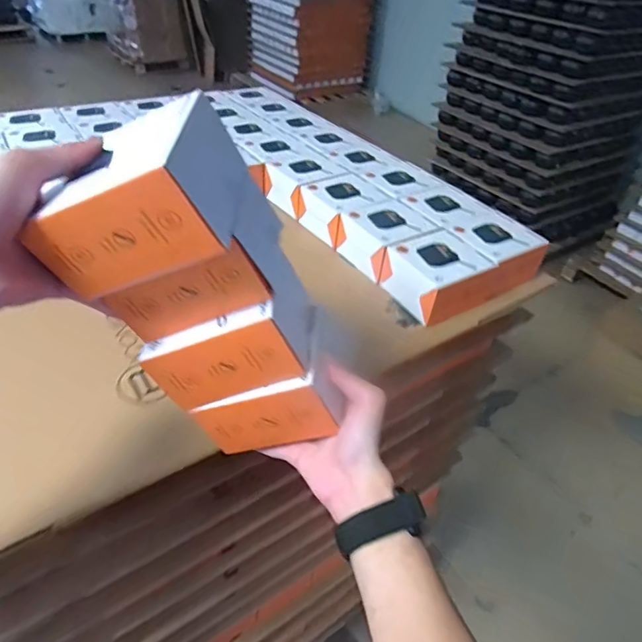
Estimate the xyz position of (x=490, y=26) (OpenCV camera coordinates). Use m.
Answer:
(0.794, -1.376, 2.285)

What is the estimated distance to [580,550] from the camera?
159.0 centimetres

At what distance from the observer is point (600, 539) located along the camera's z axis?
61.70 inches

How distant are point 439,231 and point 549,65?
6.356 feet

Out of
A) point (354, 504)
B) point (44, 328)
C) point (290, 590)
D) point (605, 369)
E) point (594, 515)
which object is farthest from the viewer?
point (605, 369)

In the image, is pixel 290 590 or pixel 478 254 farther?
pixel 290 590

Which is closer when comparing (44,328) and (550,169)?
(44,328)

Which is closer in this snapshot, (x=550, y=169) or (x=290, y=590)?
(x=290, y=590)

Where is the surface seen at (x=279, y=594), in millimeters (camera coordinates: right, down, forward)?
(-72, 476, 852)

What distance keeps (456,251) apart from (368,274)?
0.408 feet

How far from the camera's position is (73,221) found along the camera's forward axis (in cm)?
28.4

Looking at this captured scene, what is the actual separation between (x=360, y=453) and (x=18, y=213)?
0.272m

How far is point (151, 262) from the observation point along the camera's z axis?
30.1 cm

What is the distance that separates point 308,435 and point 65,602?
0.339 metres

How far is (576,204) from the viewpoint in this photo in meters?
2.503

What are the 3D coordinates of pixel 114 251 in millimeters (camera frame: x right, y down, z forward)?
(-124, -42, 295)

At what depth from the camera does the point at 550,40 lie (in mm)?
2098

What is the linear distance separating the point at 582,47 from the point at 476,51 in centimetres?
54.4

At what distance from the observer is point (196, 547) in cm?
62.4

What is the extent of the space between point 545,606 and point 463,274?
1296mm

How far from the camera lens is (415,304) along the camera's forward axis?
24.21 inches

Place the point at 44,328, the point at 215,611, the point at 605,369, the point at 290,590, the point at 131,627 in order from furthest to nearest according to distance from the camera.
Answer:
the point at 605,369 > the point at 290,590 > the point at 215,611 > the point at 131,627 > the point at 44,328

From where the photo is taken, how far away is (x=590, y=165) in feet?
7.847
